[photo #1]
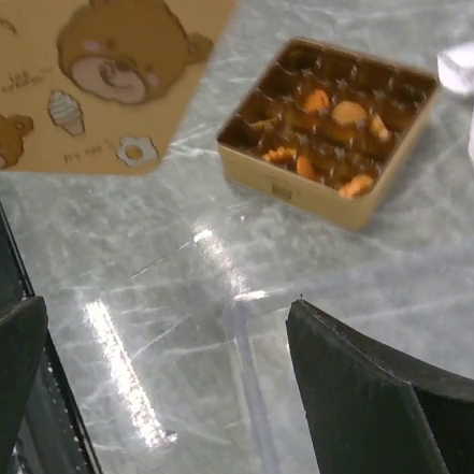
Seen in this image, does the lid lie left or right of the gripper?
left
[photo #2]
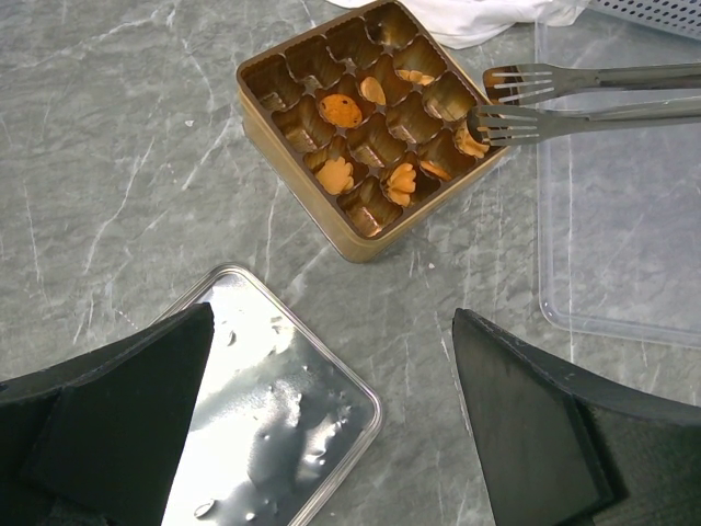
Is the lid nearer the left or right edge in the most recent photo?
right
